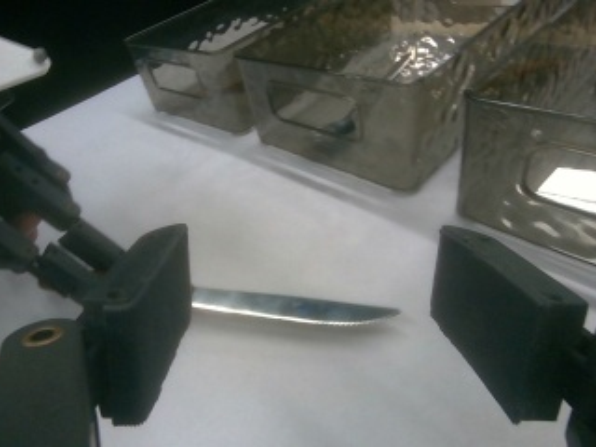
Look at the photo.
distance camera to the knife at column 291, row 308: 21 centimetres
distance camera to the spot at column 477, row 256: 9 centimetres
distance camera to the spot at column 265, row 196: 29 centimetres
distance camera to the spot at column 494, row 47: 27 centimetres
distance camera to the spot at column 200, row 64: 33 centimetres
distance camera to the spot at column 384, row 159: 26 centimetres
